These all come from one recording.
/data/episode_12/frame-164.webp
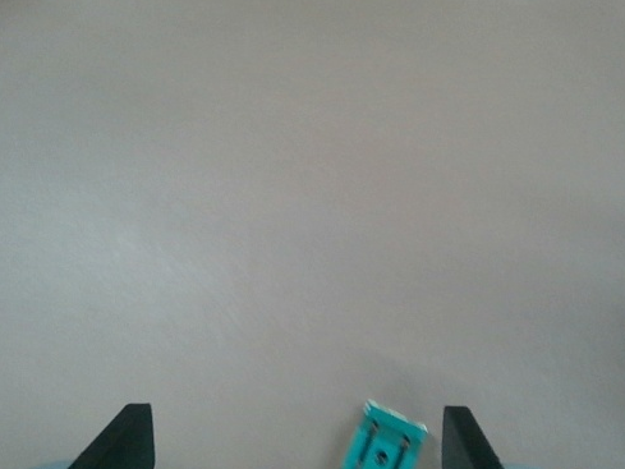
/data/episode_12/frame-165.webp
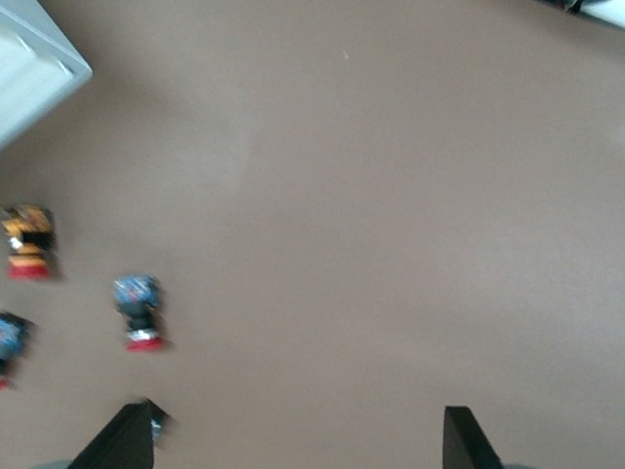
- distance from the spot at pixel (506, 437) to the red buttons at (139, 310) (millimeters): 420
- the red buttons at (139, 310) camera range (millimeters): 520
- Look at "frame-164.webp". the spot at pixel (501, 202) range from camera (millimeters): 411
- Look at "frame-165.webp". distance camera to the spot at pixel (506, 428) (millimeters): 531
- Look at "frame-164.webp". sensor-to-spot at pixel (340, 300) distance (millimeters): 396
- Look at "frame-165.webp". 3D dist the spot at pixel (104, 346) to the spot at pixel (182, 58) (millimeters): 327
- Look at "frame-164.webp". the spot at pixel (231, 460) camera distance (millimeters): 359
